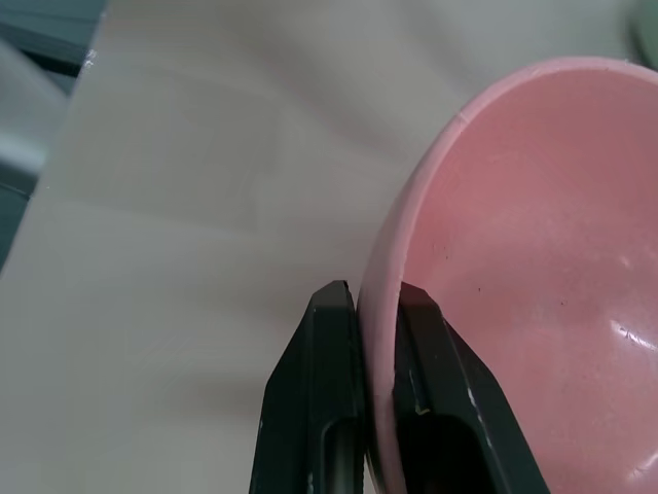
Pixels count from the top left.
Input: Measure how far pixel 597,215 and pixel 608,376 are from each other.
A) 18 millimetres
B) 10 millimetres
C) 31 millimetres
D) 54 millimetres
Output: D)
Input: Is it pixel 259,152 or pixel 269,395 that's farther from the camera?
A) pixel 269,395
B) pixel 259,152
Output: B)
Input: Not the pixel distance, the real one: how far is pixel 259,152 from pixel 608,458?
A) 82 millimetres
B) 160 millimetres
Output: B)
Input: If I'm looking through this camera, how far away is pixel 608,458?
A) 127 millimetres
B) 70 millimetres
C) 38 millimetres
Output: A)
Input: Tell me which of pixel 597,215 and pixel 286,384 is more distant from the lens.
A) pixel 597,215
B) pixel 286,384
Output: A)
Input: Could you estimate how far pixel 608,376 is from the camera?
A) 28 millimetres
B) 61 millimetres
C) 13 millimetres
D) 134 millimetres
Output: D)
